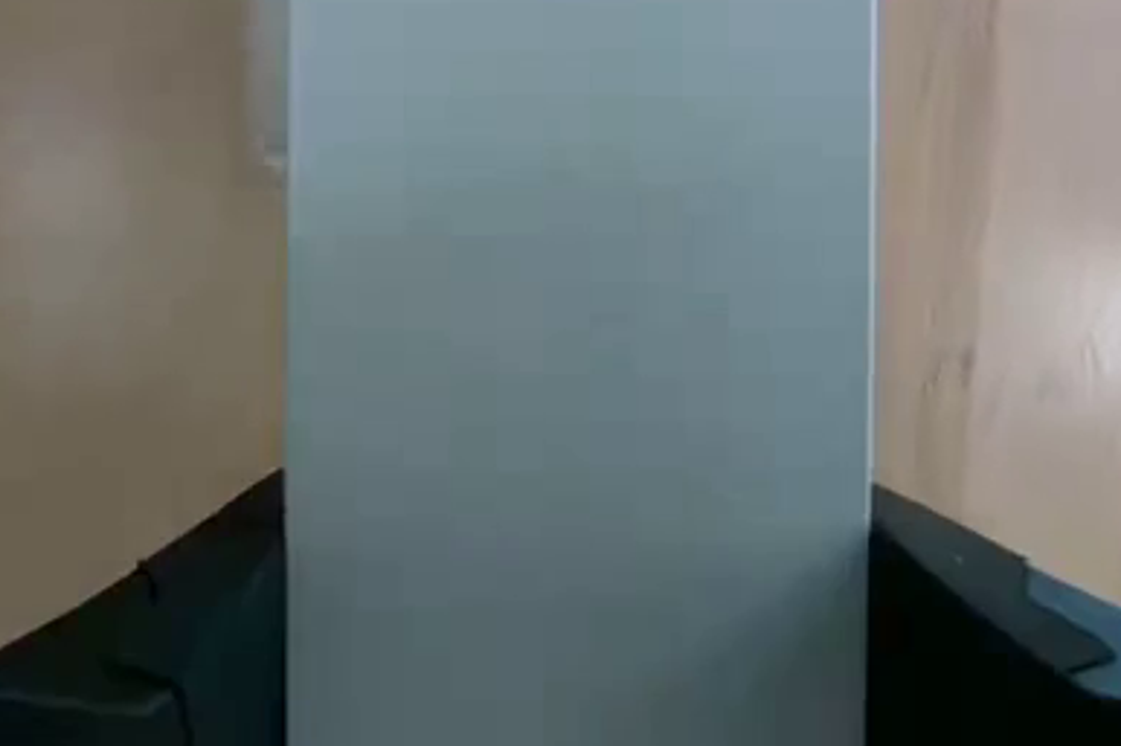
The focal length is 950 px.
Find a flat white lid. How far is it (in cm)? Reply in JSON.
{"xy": [579, 253], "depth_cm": 7.6}
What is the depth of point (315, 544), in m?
0.076
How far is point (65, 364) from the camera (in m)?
0.123
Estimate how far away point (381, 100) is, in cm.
7.6
